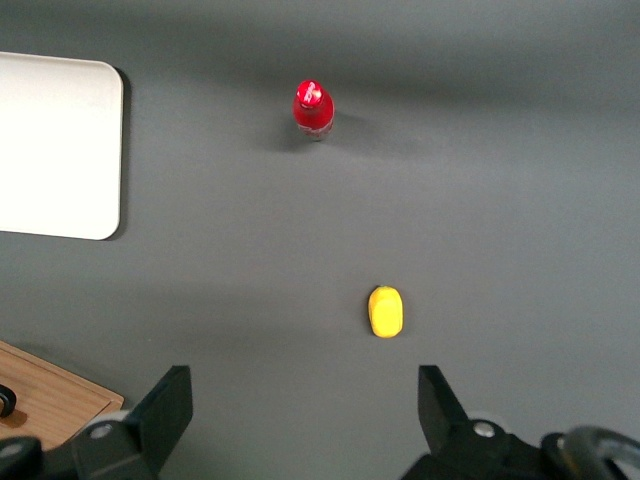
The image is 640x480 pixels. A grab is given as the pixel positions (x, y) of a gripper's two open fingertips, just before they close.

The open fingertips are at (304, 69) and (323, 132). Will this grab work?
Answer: Yes

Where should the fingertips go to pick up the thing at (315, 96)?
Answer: [[291, 114], [333, 92]]

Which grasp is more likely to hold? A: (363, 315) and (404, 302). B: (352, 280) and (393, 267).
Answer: A

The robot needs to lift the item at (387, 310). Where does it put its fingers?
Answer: [[361, 310], [405, 307]]

